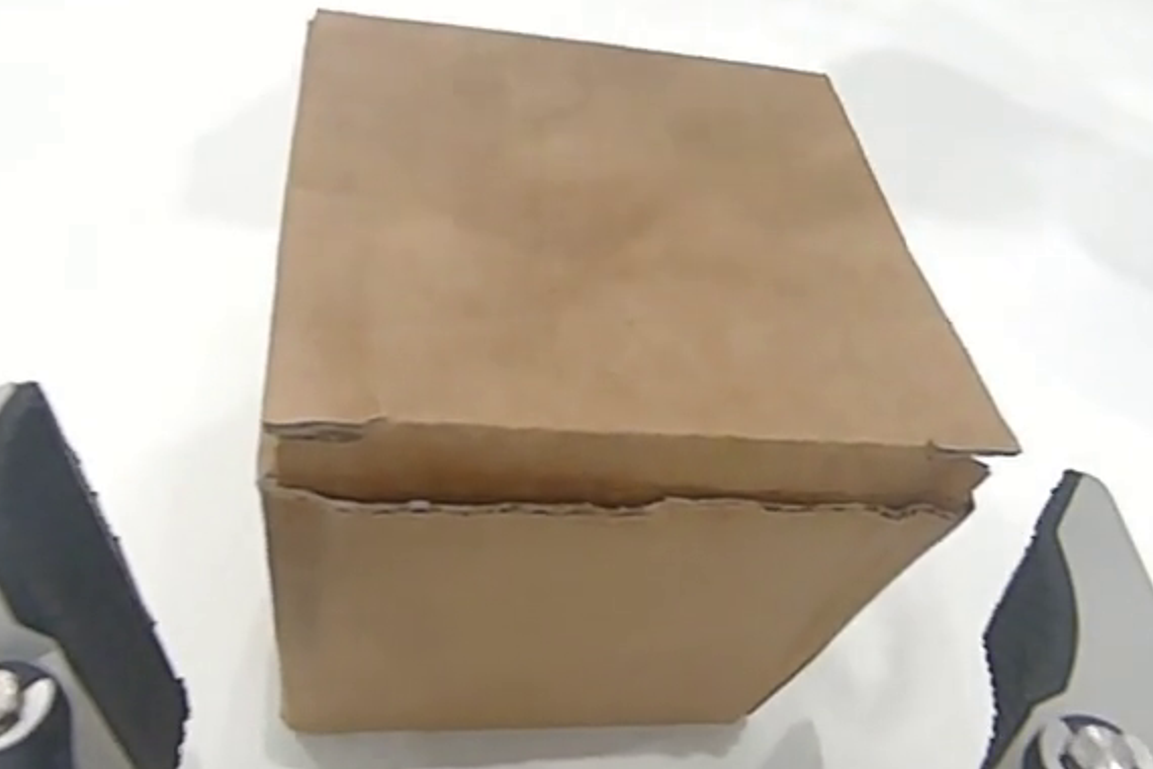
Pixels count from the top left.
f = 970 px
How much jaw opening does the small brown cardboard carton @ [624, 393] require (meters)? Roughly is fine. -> Maybe 0.09 meters.
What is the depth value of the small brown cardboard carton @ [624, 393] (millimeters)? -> 110 millimeters, roughly.
